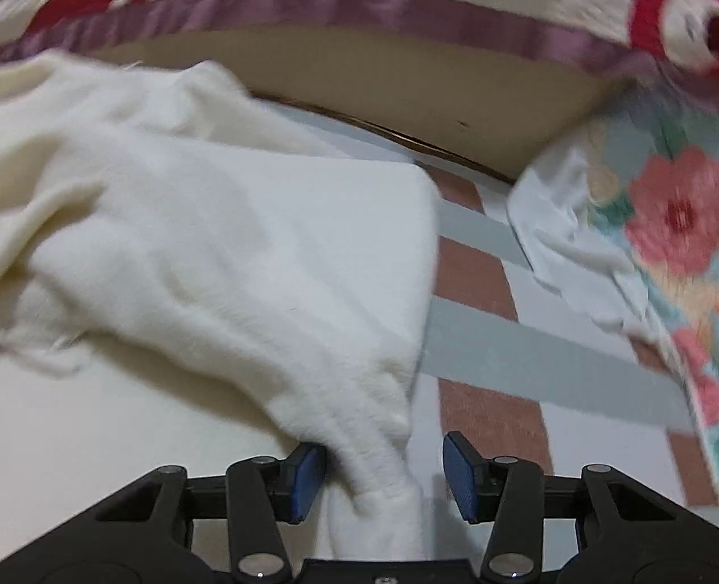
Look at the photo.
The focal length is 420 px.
Question: Out of the garment at x=374, y=465 and the purple hem at x=335, y=10, which is closer in?
Answer: The garment.

Question: depth from camera for the striped mat at x=483, y=352
Answer: 0.248 m.

Question: What's the distance to the spot at x=454, y=195 from the camera position?
Answer: 0.385 m.

Question: How far does the camera sit from the spot at x=335, y=39?
Answer: 0.371 m.

Question: How far is the spot at x=202, y=353 from where the picture was taken?
Answer: 0.151 m.

Question: Of the two, the spot at x=47, y=472 and the spot at x=227, y=122, which one is farther back?
Answer: The spot at x=227, y=122.

